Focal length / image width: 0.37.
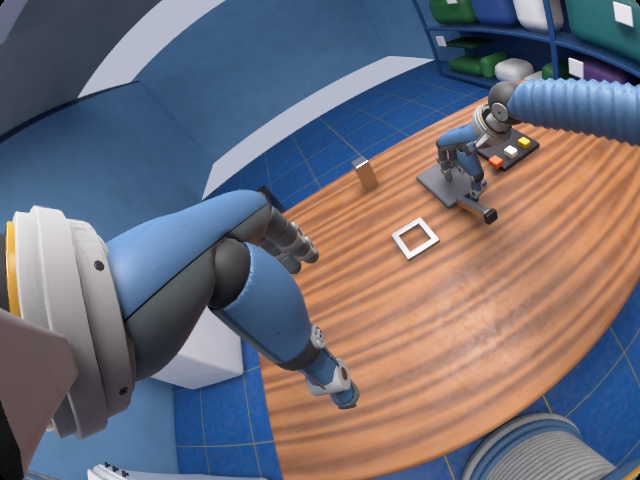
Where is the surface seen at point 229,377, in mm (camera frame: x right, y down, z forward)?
(-672, 1020, 1483)

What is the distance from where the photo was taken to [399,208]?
69.5cm

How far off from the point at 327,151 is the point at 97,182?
2957 mm

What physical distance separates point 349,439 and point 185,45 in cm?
638.2

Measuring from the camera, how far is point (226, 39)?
3648 millimetres

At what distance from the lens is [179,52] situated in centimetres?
348.7

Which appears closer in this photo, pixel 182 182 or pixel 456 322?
pixel 456 322

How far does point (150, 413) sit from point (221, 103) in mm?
5829

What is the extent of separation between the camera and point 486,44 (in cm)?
179.9

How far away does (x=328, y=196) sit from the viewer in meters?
0.902

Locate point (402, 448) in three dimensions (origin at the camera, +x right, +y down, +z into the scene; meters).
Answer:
(0.162, 0.411, 0.324)

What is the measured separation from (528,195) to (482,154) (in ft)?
0.708

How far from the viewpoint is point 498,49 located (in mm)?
1813

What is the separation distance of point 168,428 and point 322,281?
87.54 inches

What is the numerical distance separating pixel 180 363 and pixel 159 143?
13.759 feet

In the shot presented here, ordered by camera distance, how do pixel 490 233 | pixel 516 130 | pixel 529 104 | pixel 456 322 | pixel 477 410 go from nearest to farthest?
pixel 529 104, pixel 477 410, pixel 456 322, pixel 490 233, pixel 516 130

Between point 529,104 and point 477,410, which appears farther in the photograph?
point 477,410

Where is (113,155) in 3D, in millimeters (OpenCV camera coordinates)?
(-2941, -1204, 2351)

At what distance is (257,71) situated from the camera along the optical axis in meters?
4.369

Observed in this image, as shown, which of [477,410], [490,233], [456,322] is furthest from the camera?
[490,233]

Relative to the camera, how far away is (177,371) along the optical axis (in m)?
1.278

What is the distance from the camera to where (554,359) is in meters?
0.262

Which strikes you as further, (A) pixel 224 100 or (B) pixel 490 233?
(A) pixel 224 100
